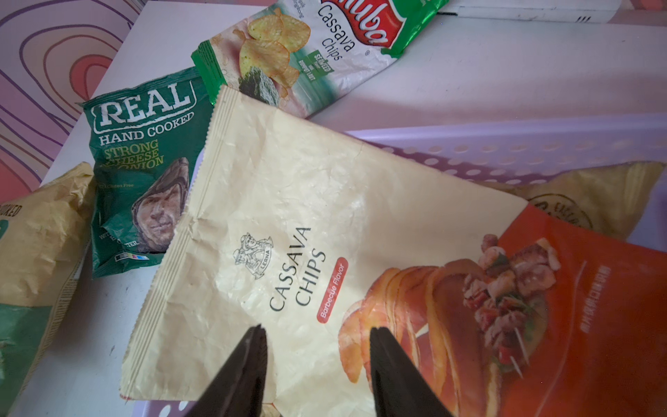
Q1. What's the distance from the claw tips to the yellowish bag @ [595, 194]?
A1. 16.8 cm

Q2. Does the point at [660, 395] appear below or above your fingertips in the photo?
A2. below

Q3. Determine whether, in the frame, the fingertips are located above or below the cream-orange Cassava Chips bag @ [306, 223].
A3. below

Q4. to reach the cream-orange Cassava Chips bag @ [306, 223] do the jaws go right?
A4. no

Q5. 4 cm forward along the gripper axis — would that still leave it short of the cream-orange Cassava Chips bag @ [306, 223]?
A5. yes

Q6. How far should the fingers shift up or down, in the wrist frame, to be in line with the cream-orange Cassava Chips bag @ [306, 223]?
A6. up: 0.7 cm

